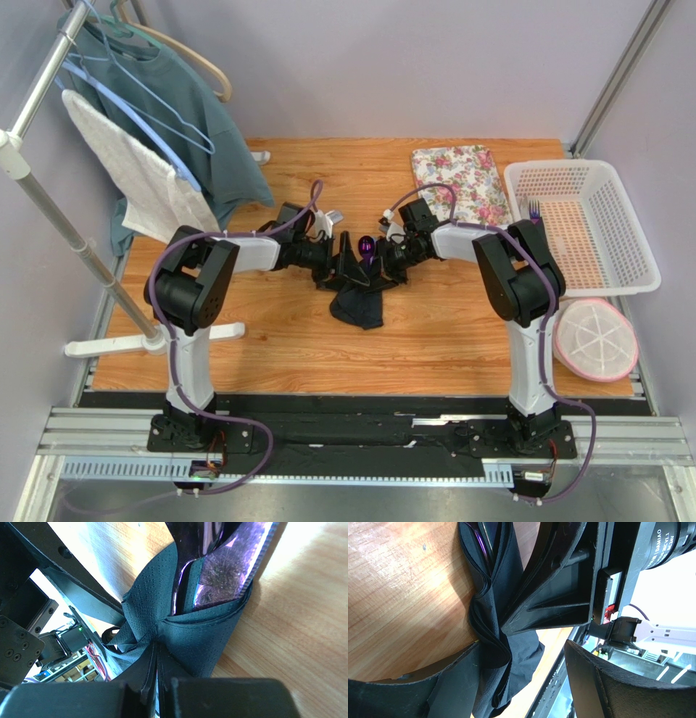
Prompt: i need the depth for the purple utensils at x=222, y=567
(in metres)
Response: about 0.067m

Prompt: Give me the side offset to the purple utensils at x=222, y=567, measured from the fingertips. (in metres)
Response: right: 0.023m

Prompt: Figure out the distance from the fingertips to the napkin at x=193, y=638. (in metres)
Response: about 0.060m

